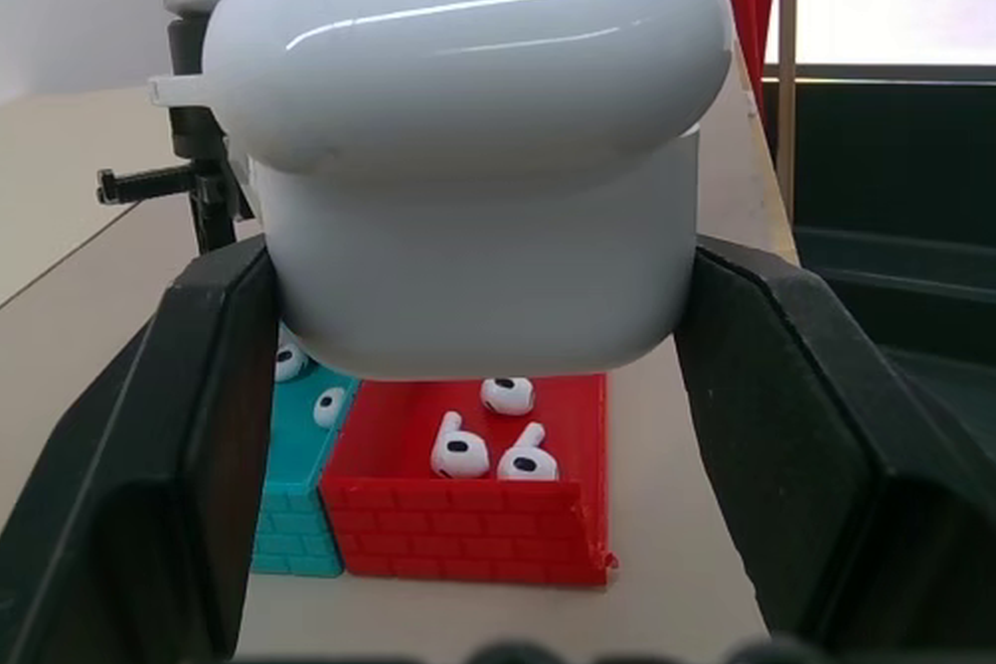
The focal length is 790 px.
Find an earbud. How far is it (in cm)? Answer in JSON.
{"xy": [509, 396], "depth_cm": 25.1}
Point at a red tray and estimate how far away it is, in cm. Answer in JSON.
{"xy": [404, 523], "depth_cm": 20.3}
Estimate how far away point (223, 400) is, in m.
0.070
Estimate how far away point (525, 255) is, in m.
0.088
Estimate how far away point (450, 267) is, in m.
0.089
